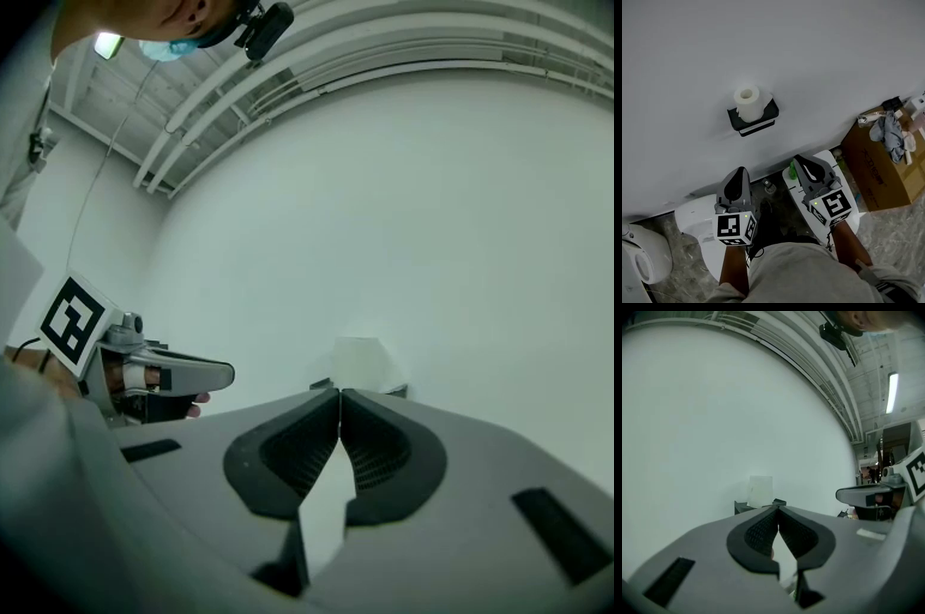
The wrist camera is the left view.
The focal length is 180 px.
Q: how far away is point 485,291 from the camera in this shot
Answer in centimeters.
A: The depth is 26.0 cm.
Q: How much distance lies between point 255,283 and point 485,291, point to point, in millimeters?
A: It comes to 643 mm.
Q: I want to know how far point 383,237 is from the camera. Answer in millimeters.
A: It's 405 mm away.
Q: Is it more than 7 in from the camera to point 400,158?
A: Yep.
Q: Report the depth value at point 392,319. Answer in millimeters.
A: Somewhere near 357 mm.
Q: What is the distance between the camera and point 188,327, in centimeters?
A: Depth: 83.5 cm.
